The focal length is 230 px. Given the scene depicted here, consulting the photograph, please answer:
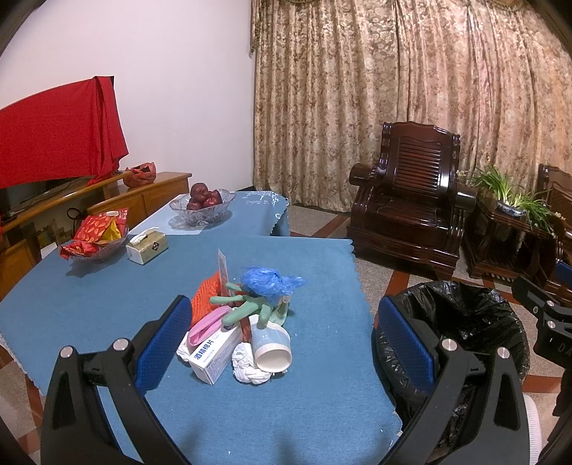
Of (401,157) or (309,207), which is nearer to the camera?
(401,157)

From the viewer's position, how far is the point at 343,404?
24.1 centimetres

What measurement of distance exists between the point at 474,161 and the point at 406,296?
1.800 metres

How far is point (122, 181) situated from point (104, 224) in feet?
3.538

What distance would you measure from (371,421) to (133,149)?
2.023 m

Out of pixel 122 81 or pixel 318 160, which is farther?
pixel 318 160

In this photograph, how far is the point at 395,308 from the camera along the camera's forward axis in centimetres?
9.5

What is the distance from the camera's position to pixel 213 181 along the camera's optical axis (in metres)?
2.270

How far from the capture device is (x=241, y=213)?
0.930 metres

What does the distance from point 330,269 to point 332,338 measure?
0.707 feet

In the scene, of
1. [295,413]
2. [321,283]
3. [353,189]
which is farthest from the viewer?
[353,189]

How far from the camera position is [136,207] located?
1.234 m

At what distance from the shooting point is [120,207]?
3.708 feet

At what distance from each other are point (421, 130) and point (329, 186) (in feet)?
3.718

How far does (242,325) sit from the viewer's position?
0.351 meters

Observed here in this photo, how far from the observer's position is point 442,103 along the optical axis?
138.2 cm

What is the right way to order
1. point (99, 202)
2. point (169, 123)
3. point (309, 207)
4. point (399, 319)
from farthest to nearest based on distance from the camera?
point (309, 207), point (169, 123), point (99, 202), point (399, 319)

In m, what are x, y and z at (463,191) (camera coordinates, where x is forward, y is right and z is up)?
(0.984, 1.013, 0.237)

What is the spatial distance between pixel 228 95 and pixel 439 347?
2651mm

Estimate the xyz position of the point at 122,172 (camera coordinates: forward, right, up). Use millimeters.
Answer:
(1150, -1056, 391)

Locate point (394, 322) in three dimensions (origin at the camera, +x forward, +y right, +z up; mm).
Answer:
(92, 51, -43)

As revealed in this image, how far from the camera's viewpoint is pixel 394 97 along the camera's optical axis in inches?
62.93

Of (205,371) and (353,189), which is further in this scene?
(353,189)
